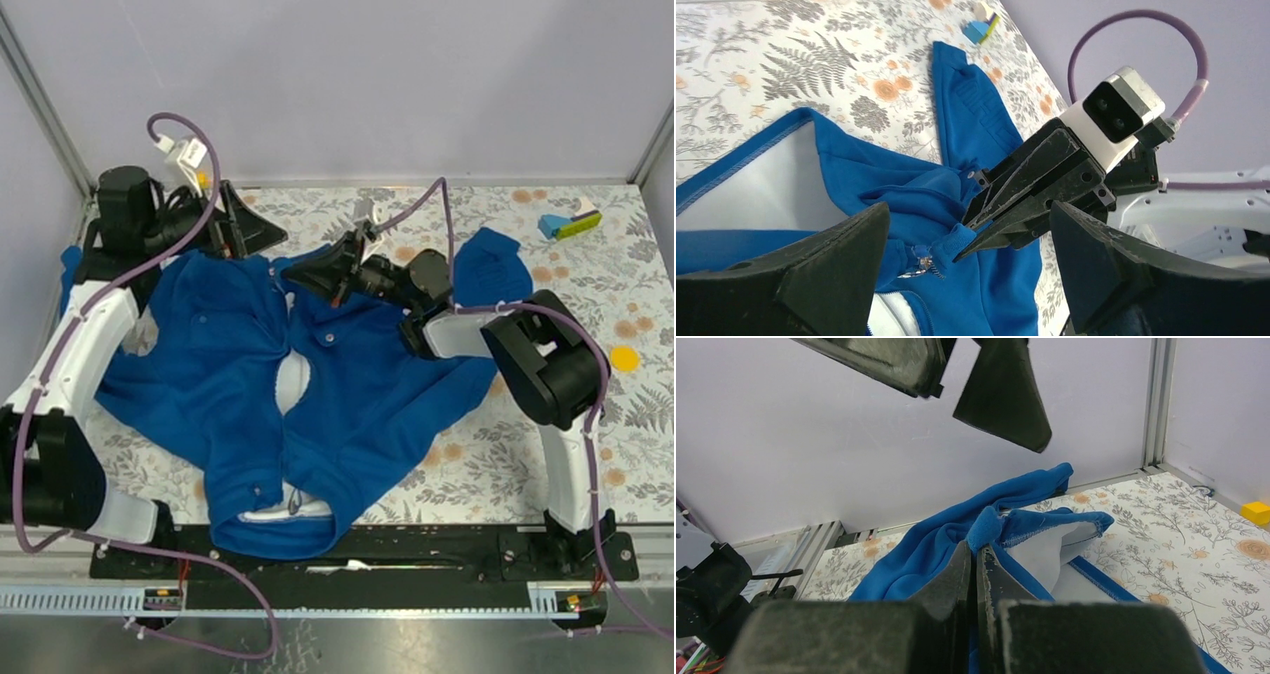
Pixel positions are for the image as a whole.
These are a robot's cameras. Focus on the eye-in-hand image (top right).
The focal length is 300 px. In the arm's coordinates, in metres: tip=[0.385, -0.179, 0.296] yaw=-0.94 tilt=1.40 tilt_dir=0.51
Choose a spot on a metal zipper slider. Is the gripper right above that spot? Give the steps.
Metal zipper slider: pixel (923, 262)
Going straight down, the gripper lands at: (834, 277)
Gap right in the picture ≈ 0.009 m
Gap up in the picture ≈ -0.015 m, ignoring height (the point only appears above the landing spot because of the viewpoint)
Picture right, in the arm's axes = (cos(yaw), sin(yaw)) = (cos(-0.94), sin(-0.94)) = (0.590, -0.808)
Picture up, in the arm's axes = (-sin(yaw), cos(yaw)) = (0.808, 0.590)
Move = gap right × picture right + gap up × picture up = 0.009 × (0.590, -0.808) + (-0.015) × (0.808, 0.590) = (-0.007, -0.016) m
Goal = tip + move = (0.385, -0.179) + (-0.007, -0.016) = (0.378, -0.195) m
Distance to move = √((-0.007)² + (-0.016)²) = 0.017 m
Lined up (within 0.02 m)? 0.017 < 0.02, so yes
